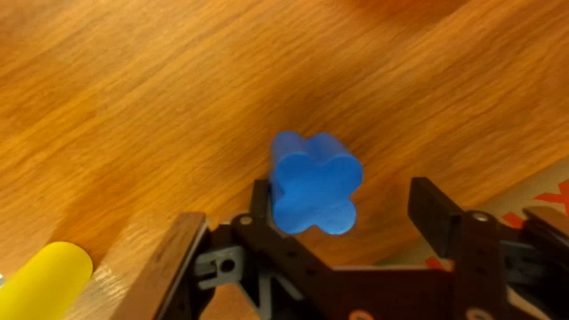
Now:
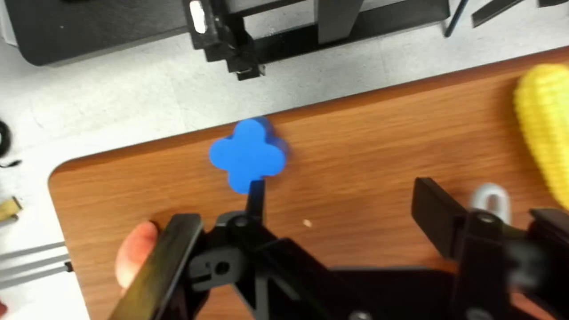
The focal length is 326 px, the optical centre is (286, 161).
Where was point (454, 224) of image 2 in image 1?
on the gripper
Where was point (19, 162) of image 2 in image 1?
out of view
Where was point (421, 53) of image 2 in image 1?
out of view
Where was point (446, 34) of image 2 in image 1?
out of view
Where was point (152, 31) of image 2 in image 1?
out of view
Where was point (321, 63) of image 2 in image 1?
out of view
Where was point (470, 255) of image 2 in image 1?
on the gripper
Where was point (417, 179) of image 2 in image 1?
moved
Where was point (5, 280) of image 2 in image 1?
out of view
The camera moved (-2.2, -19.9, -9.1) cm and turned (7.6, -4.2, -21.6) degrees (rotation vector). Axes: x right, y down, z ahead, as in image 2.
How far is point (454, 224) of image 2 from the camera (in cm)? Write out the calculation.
Match in image 1: it moves with the camera, so can't triangulate
Estimated depth ≈ 12.9 cm
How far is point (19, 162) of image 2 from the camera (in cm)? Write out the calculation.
Match in image 1: out of view, so can't triangulate
Estimated depth ≈ 109.2 cm
